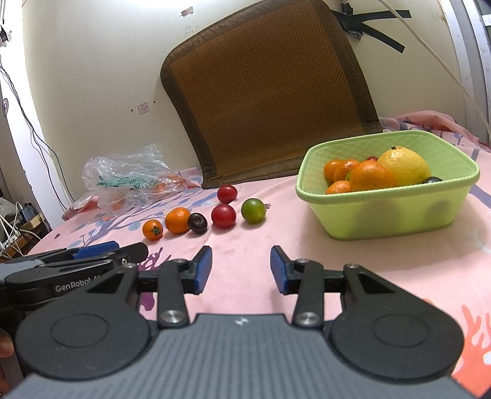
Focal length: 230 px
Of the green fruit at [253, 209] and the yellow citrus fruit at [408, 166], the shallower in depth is the yellow citrus fruit.
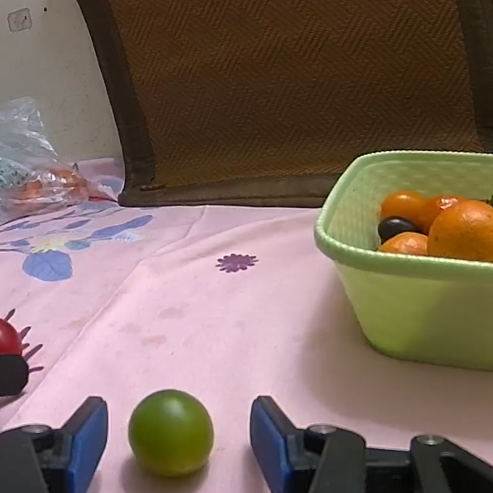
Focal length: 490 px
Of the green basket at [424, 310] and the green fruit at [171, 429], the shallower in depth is the green fruit.
